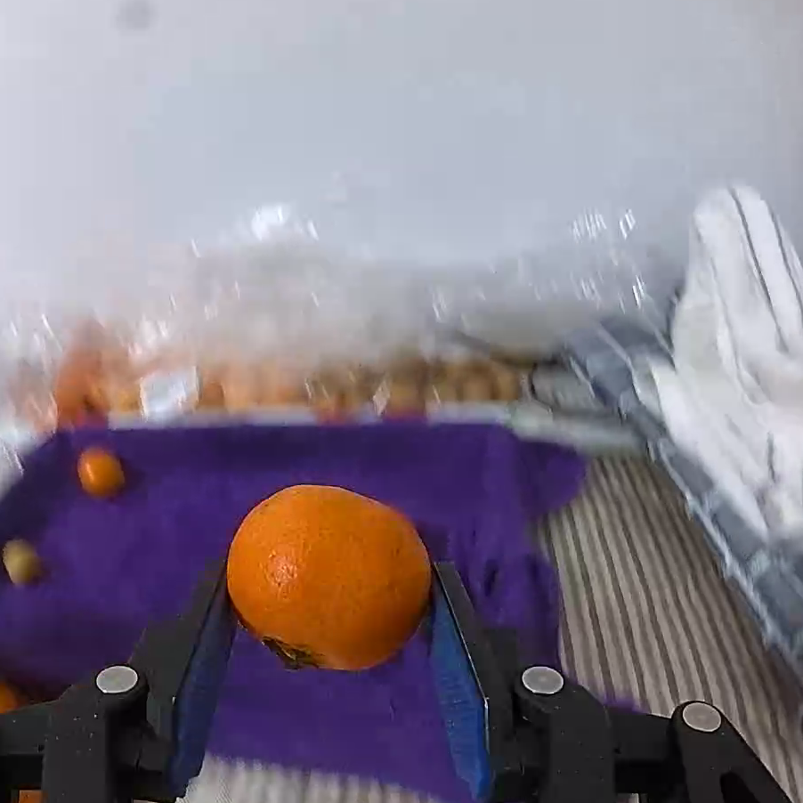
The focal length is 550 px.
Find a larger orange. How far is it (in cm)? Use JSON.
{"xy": [326, 575], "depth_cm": 9.8}
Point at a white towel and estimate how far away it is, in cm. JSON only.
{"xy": [800, 430], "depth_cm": 19.5}
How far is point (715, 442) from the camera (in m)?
0.232
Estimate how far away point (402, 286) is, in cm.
37.4
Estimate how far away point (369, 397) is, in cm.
40.2
